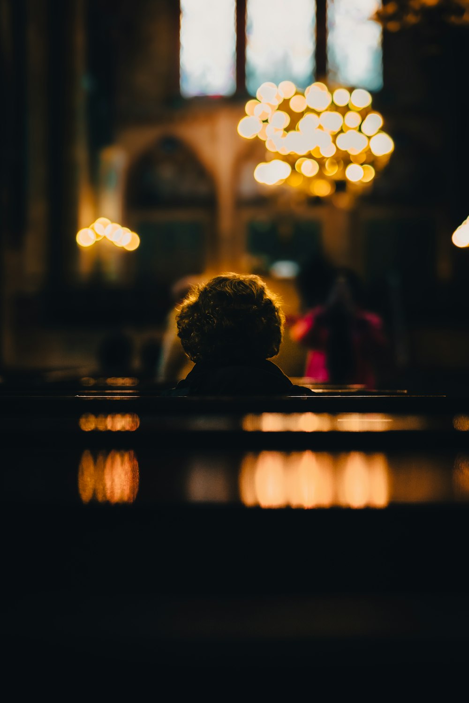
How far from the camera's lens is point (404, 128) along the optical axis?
624 inches

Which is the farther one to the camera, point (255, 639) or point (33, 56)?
point (33, 56)

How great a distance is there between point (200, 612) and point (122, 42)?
16751mm

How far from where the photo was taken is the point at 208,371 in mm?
2186

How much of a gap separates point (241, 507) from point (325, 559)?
0.18 metres

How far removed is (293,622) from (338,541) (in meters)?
0.15

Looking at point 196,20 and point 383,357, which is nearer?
point 383,357

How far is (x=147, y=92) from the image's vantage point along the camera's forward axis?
1611 centimetres

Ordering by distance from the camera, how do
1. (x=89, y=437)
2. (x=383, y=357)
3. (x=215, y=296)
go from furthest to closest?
1. (x=383, y=357)
2. (x=215, y=296)
3. (x=89, y=437)

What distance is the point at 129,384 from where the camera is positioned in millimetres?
3715

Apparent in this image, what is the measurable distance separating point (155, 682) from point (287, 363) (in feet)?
8.00

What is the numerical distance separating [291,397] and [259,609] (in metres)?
0.81

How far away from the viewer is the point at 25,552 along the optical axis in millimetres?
1274

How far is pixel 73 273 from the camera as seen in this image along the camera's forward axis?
1417 cm

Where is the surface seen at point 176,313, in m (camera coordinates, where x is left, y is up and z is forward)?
(0.18, 0.11, 2.27)

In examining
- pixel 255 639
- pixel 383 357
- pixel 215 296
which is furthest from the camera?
pixel 383 357

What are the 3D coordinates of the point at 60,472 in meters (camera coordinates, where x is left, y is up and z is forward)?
(0.34, -0.24, 1.48)

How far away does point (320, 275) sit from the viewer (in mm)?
4402

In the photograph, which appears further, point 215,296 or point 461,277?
point 461,277

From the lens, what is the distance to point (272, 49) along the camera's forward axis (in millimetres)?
15641

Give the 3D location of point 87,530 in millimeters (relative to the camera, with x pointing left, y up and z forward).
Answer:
(245, -298, 1249)

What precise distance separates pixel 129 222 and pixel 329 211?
14.1 feet

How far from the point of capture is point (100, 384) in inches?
139
